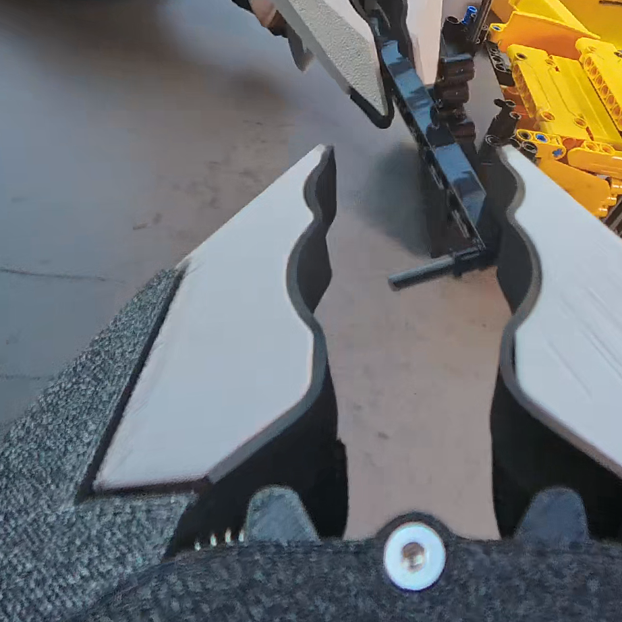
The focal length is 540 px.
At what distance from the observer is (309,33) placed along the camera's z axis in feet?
0.52

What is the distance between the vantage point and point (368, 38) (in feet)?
0.50

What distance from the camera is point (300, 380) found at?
0.257ft

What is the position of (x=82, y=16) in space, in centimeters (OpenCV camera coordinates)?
(-11.5, -15.4, 28.5)

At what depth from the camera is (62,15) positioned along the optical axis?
0.922 ft

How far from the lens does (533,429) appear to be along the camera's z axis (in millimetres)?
70

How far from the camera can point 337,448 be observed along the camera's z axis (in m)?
0.21

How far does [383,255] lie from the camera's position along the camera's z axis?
257mm

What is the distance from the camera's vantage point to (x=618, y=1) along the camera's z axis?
0.50 metres

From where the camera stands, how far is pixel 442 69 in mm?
135

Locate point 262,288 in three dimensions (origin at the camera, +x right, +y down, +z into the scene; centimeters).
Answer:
(-0.7, -0.4, 9.3)

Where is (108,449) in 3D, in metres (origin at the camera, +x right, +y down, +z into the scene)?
(-0.023, 0.015, 0.075)
